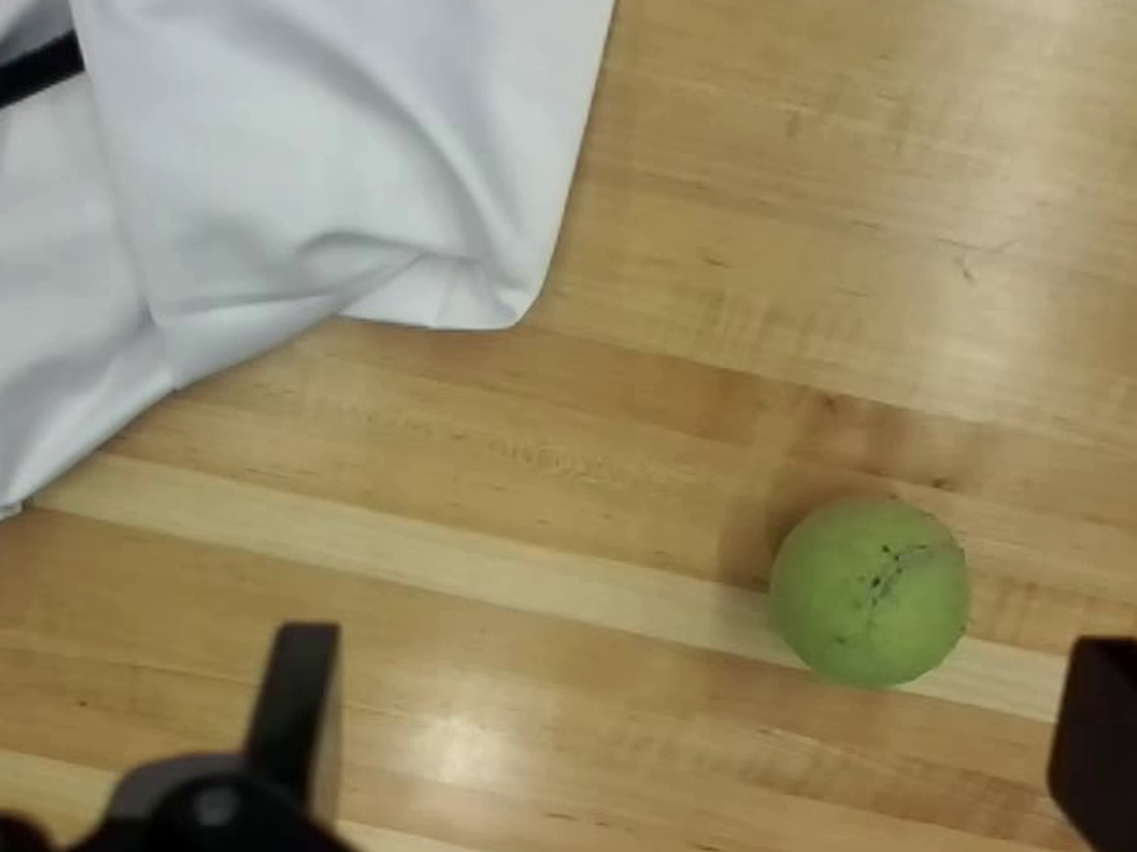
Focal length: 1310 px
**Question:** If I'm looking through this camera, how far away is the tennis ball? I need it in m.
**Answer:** 0.42

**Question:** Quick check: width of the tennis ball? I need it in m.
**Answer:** 0.06

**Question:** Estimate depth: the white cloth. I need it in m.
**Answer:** 0.41

